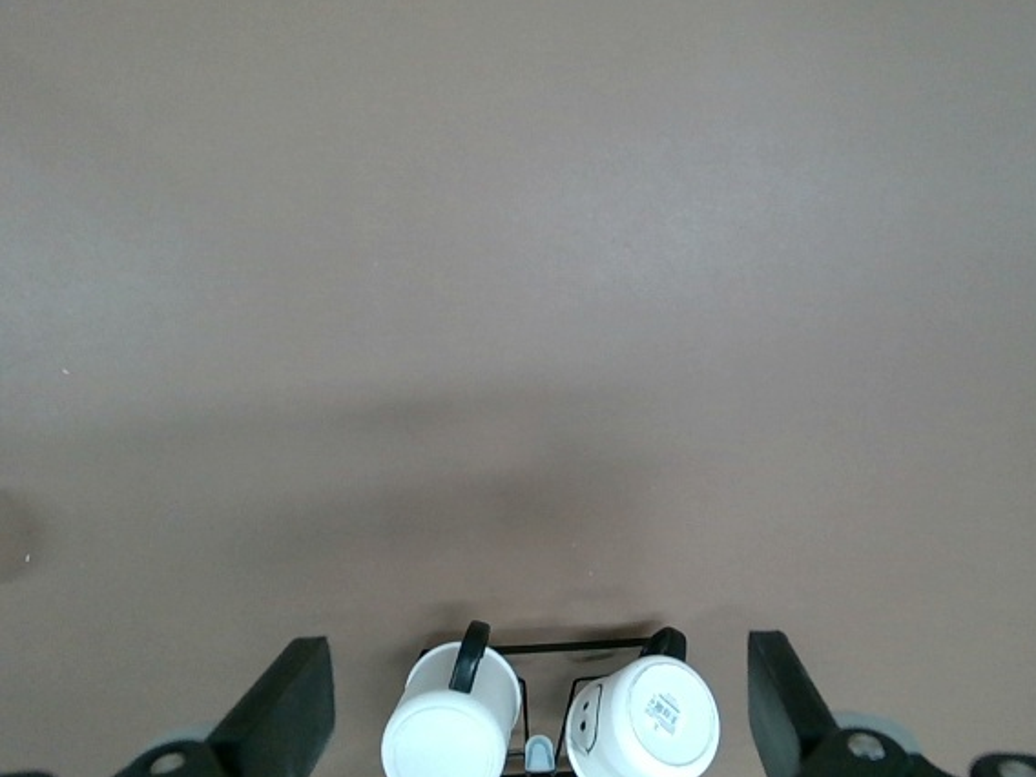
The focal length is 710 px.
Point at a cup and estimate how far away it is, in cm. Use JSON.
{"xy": [447, 732], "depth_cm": 48.2}
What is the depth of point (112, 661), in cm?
62.8
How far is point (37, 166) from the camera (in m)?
0.567
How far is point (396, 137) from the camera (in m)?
0.569
